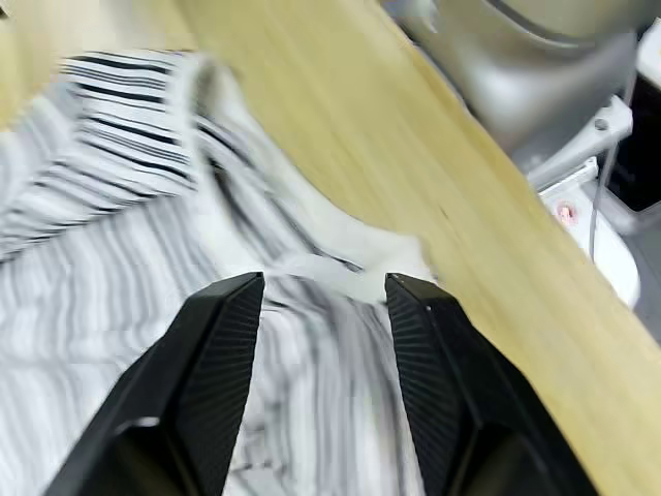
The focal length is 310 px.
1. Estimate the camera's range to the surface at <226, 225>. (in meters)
0.159 meters
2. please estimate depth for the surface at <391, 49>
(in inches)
7.0 inches
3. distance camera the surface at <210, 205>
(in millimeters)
165 millimeters
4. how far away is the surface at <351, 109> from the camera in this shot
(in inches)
6.8 inches
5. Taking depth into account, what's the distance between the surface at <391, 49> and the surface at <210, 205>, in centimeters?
13.4 centimeters
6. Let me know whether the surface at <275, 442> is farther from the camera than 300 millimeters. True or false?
false
